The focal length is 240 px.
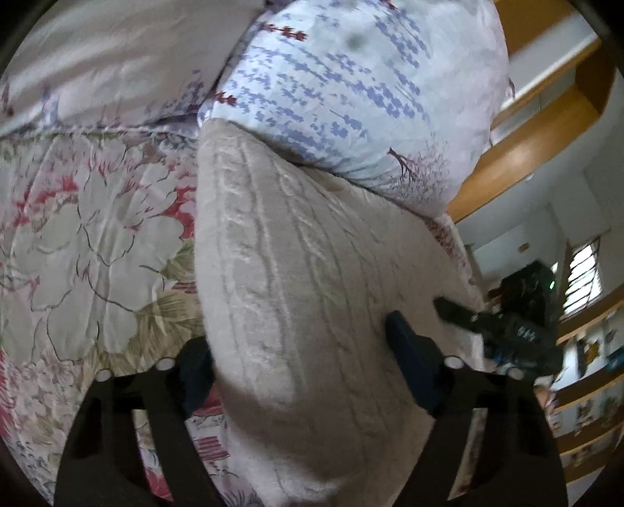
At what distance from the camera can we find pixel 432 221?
14.93 inches

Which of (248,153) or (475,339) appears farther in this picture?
(475,339)

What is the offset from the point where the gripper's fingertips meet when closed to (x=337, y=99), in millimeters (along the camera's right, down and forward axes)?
(21, -152, 22)

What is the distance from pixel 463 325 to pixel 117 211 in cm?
26.5

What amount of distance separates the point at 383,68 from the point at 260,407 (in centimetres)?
22.7

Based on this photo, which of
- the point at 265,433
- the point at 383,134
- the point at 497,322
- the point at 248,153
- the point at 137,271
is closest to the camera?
the point at 265,433

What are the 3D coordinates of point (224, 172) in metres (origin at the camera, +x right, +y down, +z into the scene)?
(-0.043, -0.041, 0.109)

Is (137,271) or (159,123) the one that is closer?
(137,271)

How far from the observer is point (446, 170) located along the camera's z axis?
25.3 centimetres

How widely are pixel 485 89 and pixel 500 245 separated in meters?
4.315

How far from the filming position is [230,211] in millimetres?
98

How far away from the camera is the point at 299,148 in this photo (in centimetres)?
18.0

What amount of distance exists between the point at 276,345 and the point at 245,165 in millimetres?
90

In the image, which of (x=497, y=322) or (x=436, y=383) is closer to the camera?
(x=436, y=383)

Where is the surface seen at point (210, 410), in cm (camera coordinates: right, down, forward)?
(-4.9, 7.5, 9.0)

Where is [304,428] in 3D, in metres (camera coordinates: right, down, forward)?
(-0.002, 0.058, 0.065)

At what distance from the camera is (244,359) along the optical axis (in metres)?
0.073

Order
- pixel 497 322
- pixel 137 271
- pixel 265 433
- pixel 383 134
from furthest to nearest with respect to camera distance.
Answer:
pixel 383 134, pixel 497 322, pixel 137 271, pixel 265 433

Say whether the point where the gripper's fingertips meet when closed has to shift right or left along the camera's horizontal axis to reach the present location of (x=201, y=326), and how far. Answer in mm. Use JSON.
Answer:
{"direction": "left", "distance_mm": 56}

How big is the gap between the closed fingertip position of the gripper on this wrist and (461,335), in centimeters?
17.6

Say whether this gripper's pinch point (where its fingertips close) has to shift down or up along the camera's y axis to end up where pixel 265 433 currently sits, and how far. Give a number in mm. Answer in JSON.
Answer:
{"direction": "down", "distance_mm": 24}

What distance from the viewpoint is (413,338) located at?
9.1 centimetres

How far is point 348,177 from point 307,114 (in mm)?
89

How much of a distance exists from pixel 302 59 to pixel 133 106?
0.396ft

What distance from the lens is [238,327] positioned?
77mm

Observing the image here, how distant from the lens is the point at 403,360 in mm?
92

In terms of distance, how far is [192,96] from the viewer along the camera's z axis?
0.430 ft
